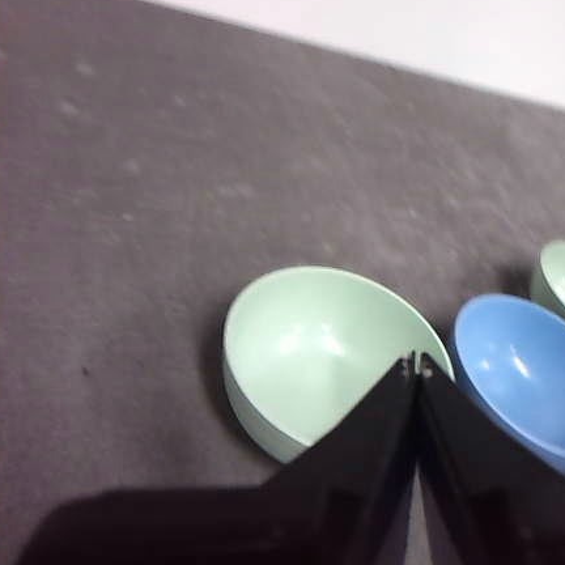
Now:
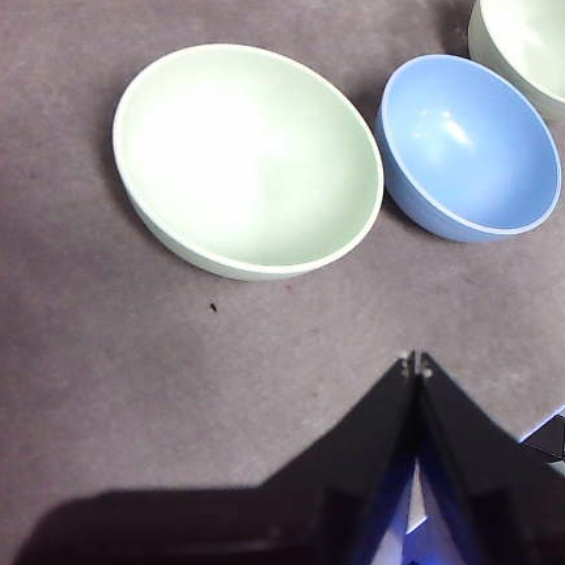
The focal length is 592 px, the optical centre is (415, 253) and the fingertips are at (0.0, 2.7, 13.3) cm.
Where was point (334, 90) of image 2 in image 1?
[411, 309]
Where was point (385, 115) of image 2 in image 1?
[457, 338]
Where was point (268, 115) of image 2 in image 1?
[351, 330]
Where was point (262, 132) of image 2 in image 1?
[343, 344]
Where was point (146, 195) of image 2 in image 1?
[243, 379]
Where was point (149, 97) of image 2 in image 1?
[260, 302]
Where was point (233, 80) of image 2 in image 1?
[326, 298]
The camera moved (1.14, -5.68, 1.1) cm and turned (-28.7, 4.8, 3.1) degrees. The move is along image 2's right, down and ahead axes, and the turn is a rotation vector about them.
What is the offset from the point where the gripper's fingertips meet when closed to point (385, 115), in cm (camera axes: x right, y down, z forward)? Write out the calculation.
Same point in image 1: (457, 338)
Lens distortion: small
With the camera's turn undone = (457, 338) rotated by (28.7, -4.8, -3.1) degrees = (404, 30)
Parallax in y = 30 - 115 = -85 px
Pixels from centre = 30 - 253 = -223 px
Depth = (focal length * move down - pixels from centre * move ahead) / parallax = (592 * (-5.68) - (-223) * 1.1) / (-85) = (-3362.56 - (-245.3)) / (-85) = -3117.26 / (-85) = 36.7 cm
Right of the camera = (x - centre x) * depth / focal length = (385 - 415) * 36.7 / 592 = -1.9 cm
Down from the camera = (y - centre y) * depth / focal length = (115 - 253) * 36.7 / 592 = -8.6 cm
From the fingertips = (right, down, depth) - fingertips = (-1.9, -8.6, 36.7) - (0.0, 2.7, 13.3) = (-1.9, -11.3, 23.4) cm
Would closing now pinch that exact spot? no
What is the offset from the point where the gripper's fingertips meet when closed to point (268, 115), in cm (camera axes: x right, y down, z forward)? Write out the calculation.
Same point in image 1: (351, 330)
Lens distortion: small
With the camera's turn undone = (351, 330) rotated by (28.7, -4.8, -3.1) degrees = (290, 27)
Parallax in y = 27 - 115 = -88 px
Pixels from centre = 27 - 253 = -226 px
Depth = (focal length * move down - pixels from centre * move ahead) / parallax = (592 * (-5.68) - (-226) * 1.1) / (-88) = (-3362.56 - (-248.6)) / (-88) = -3113.96 / (-88) = 35.4 cm
Right of the camera = (x - centre x) * depth / focal length = (268 - 415) * 35.4 / 592 = -8.8 cm
Down from the camera = (y - centre y) * depth / focal length = (115 - 253) * 35.4 / 592 = -8.3 cm
From the fingertips = (right, down, depth) - fingertips = (-8.8, -8.3, 35.4) - (0.0, 2.7, 13.3) = (-8.8, -11.0, 22.1) cm
Would closing now pinch that exact spot? no
